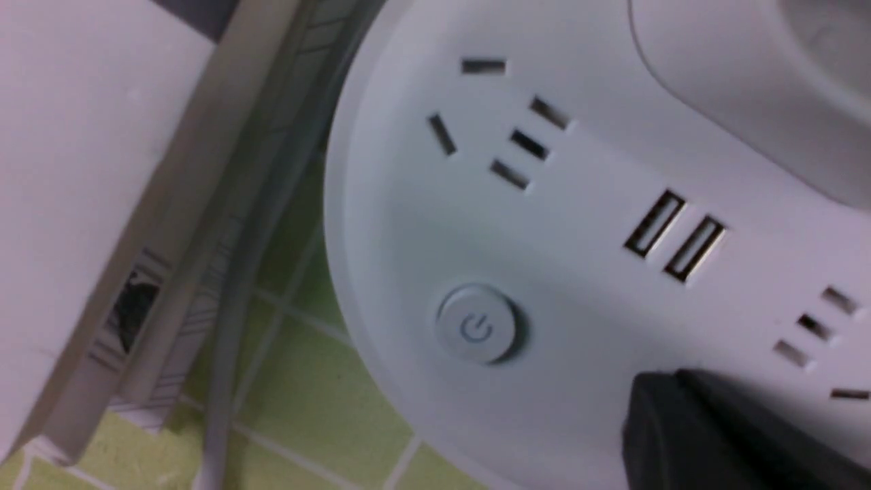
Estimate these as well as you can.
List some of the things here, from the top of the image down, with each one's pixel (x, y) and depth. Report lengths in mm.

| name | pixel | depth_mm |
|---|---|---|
| white cable | [311, 123] | 143 |
| white round power strip | [523, 224] | 113 |

